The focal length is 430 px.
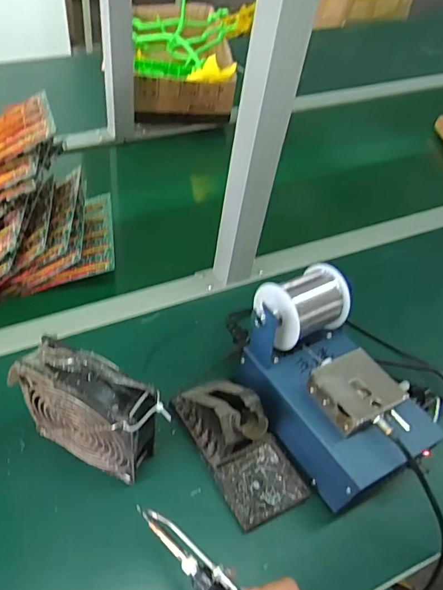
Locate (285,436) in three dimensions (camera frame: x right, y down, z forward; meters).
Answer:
(0.066, 0.151, 0.438)

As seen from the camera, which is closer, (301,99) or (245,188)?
(245,188)

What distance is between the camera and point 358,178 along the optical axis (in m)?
1.092

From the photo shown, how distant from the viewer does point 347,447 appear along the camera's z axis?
391 mm

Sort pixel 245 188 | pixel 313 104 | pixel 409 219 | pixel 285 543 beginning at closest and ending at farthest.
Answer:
pixel 285 543 → pixel 245 188 → pixel 409 219 → pixel 313 104

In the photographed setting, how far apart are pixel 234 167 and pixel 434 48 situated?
1432 mm

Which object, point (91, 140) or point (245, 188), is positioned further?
point (91, 140)

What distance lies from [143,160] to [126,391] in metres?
0.788

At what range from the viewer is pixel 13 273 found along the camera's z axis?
1.798 ft

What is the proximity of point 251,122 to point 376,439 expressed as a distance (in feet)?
1.113

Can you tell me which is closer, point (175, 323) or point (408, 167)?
point (175, 323)

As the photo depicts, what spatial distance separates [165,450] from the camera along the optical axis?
0.432 metres

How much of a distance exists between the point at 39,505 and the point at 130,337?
233 mm

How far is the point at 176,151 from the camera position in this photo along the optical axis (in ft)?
3.356

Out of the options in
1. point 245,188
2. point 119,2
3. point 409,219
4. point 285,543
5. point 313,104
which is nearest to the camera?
point 285,543

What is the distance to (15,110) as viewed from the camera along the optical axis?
0.636 m

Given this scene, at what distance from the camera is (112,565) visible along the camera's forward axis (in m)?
0.346

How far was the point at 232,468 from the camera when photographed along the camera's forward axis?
0.419m

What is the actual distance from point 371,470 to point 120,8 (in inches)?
31.05

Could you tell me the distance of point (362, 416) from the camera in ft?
1.303

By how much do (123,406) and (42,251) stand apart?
0.941 ft

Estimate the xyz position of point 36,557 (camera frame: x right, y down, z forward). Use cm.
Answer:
(-17.1, 24.4, 34.0)

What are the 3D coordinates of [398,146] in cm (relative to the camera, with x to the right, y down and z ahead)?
(35.7, -28.2, 104.8)
